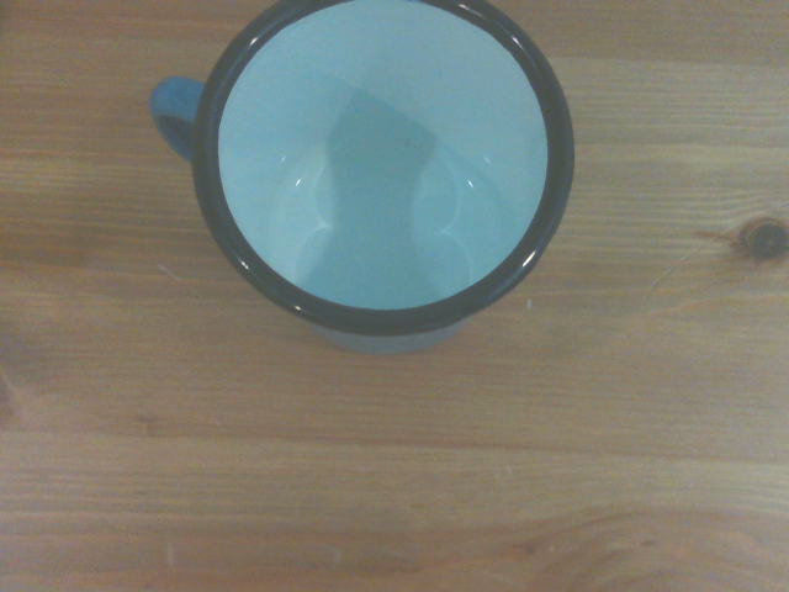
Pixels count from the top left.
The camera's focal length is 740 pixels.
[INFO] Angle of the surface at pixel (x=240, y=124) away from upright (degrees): 0°
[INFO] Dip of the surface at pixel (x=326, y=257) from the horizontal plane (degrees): 7°
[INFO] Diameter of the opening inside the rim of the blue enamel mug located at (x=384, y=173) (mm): 82 mm
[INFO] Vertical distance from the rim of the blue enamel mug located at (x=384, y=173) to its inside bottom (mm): 76 mm
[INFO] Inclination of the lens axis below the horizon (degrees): 77°
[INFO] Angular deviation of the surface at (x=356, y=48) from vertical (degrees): 2°
